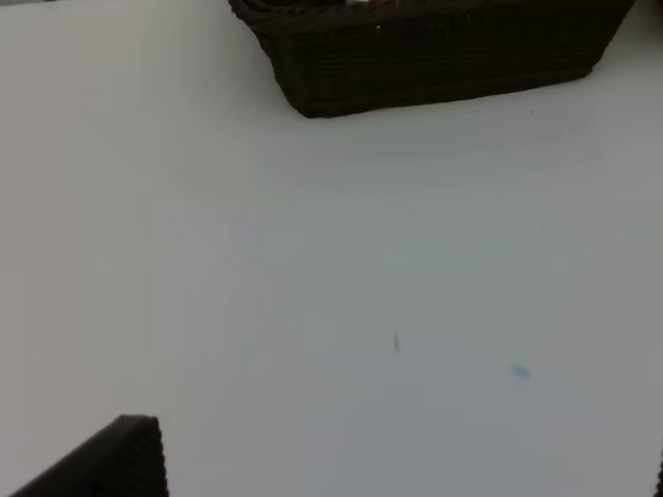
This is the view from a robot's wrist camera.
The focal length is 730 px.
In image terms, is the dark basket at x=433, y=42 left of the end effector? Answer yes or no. No.
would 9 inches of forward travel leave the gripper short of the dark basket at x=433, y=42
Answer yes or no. Yes.
